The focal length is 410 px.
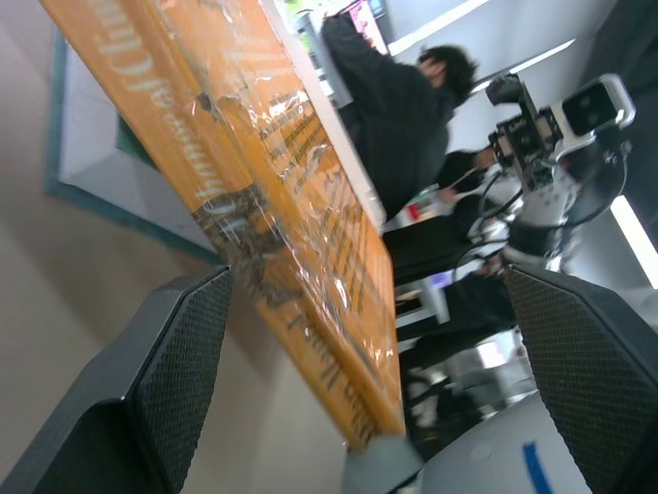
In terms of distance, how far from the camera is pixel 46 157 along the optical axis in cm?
12.1

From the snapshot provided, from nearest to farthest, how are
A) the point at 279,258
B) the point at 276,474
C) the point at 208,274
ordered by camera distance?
the point at 208,274
the point at 279,258
the point at 276,474

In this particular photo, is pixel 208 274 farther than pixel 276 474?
No

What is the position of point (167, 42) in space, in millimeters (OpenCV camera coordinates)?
(-42, -54, 106)

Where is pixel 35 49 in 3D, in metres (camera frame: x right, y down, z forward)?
(-0.096, -0.066, 0.132)

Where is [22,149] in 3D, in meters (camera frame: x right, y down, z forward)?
(-0.088, -0.029, 0.115)

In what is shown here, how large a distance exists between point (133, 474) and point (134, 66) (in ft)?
0.311

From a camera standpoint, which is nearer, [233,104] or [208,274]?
[208,274]

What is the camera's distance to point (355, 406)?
150 millimetres

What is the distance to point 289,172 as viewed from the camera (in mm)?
163

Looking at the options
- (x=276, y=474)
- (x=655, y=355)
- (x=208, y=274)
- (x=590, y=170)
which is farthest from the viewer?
(x=590, y=170)

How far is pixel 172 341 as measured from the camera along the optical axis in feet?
0.219

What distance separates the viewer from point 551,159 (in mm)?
379

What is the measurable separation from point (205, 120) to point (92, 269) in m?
0.057

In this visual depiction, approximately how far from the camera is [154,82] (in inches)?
4.17

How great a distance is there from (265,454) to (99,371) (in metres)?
0.128

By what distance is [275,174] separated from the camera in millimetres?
143

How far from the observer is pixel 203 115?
112mm

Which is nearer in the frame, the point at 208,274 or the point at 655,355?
the point at 655,355

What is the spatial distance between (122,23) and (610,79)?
391 millimetres

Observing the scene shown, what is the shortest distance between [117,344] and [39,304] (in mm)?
57

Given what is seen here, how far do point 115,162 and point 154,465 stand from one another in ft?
0.353

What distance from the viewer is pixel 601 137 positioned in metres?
0.370
